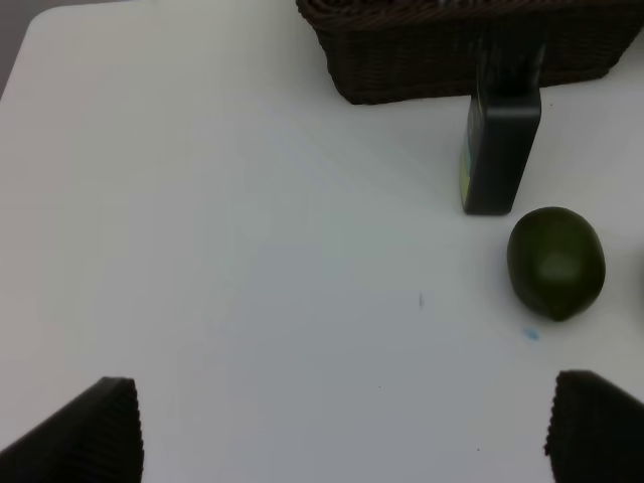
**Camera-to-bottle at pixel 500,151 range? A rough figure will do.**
39 cm

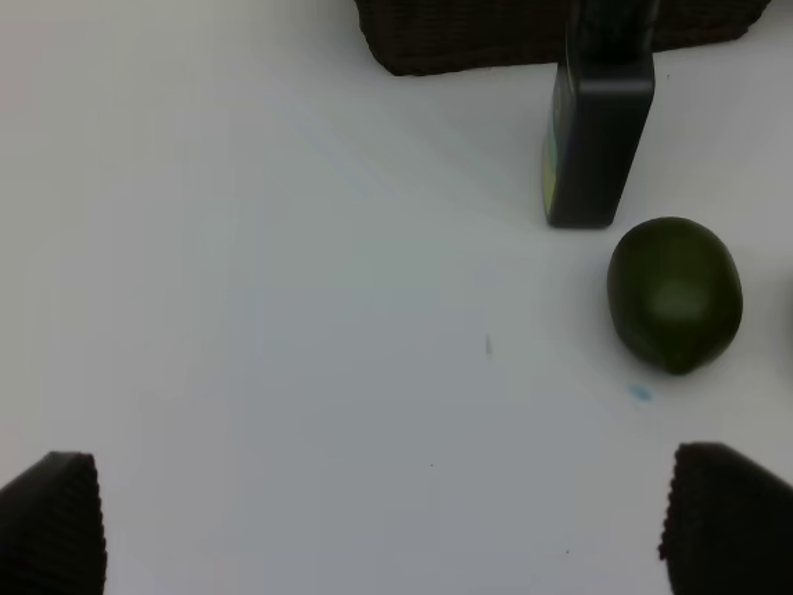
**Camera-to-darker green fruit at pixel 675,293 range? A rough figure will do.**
37 cm

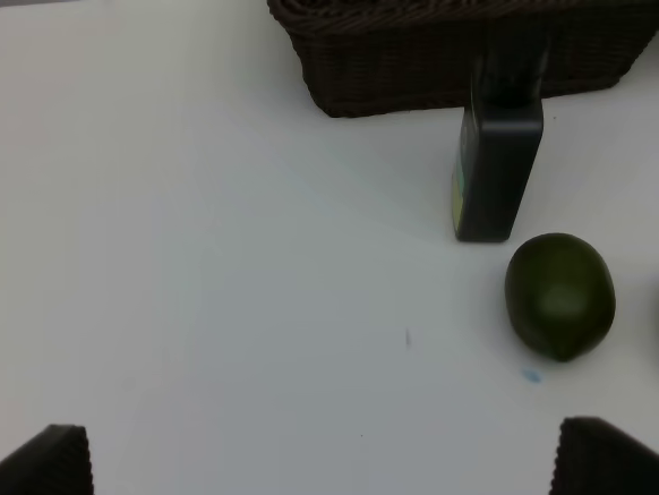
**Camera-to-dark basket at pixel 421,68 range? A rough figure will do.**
48 cm

